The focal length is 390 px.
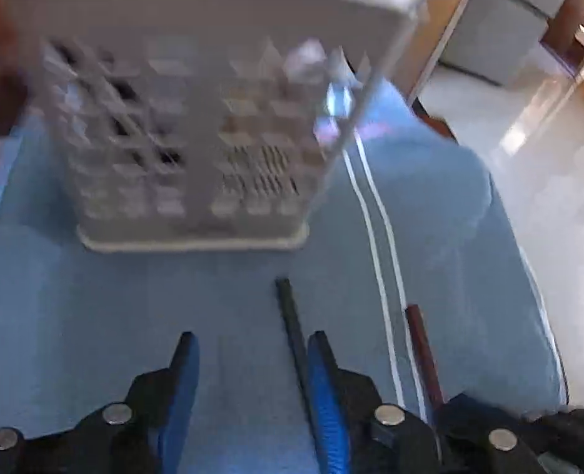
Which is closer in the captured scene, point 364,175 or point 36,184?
point 36,184

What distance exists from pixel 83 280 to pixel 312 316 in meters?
0.136

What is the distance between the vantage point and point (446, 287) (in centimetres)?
26.1

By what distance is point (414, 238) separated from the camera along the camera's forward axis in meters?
0.275

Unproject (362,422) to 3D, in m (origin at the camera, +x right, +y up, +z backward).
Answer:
(0.017, -0.041, -0.079)

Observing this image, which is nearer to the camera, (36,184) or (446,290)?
(36,184)

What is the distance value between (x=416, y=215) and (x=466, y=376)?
125 millimetres

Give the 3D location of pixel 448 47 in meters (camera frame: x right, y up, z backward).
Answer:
(0.729, 0.858, -1.499)

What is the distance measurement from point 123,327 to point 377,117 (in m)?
0.266

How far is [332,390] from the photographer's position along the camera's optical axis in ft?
0.296

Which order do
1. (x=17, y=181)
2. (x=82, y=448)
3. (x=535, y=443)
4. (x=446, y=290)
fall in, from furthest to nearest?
(x=446, y=290)
(x=17, y=181)
(x=535, y=443)
(x=82, y=448)

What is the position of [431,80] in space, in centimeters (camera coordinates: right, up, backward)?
(61.0, 66.9, -148.4)

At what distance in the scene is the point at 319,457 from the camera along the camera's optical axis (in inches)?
6.98

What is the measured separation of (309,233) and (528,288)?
19.8 centimetres

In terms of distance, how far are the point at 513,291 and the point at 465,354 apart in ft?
0.264

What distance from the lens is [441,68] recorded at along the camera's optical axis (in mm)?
1609

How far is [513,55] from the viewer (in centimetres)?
156.4

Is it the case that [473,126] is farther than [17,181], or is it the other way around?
[473,126]

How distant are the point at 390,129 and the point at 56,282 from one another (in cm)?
28.2

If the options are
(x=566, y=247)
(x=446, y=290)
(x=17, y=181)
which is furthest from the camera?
(x=566, y=247)

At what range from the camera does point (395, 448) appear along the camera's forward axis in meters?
0.068

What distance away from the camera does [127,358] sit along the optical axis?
7.11 inches

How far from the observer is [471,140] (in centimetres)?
130.4
